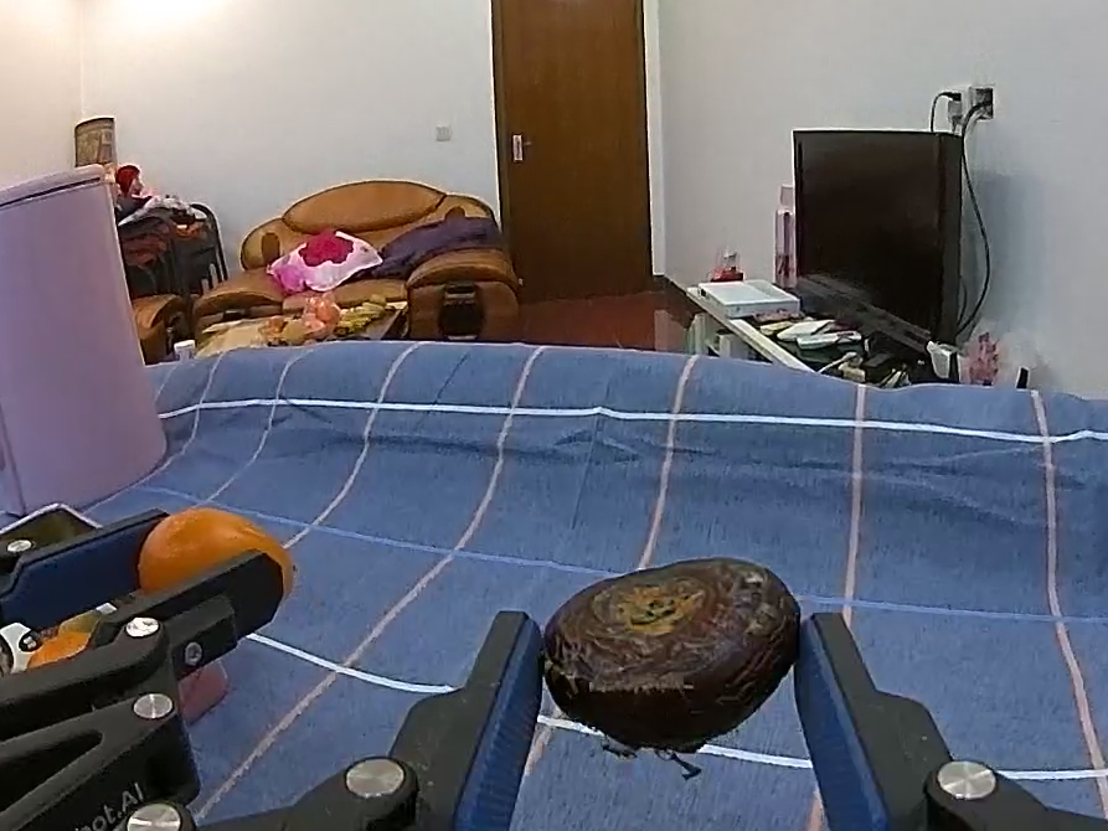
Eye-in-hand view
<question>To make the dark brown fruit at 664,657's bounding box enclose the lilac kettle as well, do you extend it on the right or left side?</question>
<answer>Left</answer>
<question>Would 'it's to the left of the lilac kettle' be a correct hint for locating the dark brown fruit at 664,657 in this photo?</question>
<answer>No</answer>
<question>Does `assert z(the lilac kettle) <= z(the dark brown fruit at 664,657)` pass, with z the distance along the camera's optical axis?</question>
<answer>No</answer>
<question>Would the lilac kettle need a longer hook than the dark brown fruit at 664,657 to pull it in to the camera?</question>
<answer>Yes</answer>
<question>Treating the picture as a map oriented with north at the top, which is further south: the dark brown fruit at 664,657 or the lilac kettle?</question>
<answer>The dark brown fruit</answer>
